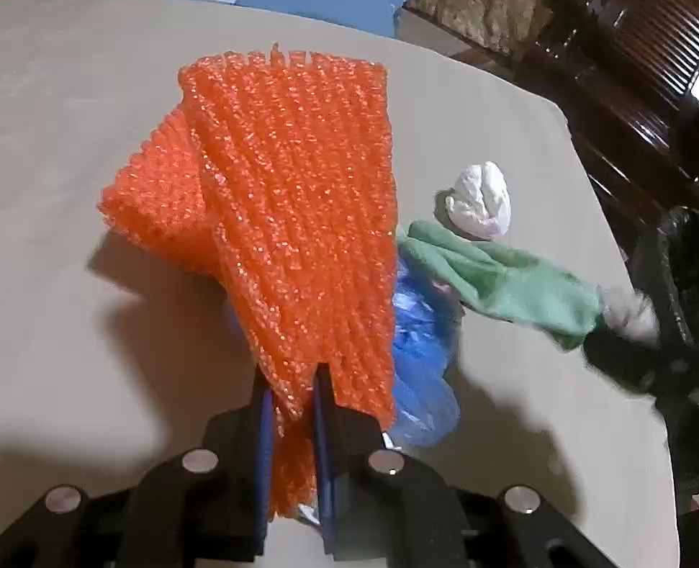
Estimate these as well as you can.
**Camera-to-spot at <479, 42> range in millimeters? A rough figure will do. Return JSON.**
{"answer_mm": 1954}

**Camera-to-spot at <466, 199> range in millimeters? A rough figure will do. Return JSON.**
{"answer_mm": 312}

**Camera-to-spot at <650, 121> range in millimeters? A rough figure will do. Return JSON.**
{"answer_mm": 1227}

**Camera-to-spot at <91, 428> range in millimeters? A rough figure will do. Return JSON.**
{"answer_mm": 181}

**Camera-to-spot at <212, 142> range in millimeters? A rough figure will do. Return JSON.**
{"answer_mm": 95}

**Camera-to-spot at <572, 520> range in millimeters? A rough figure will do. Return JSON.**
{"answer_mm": 224}

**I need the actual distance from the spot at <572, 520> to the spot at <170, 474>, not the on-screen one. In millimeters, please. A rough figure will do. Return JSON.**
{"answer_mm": 259}

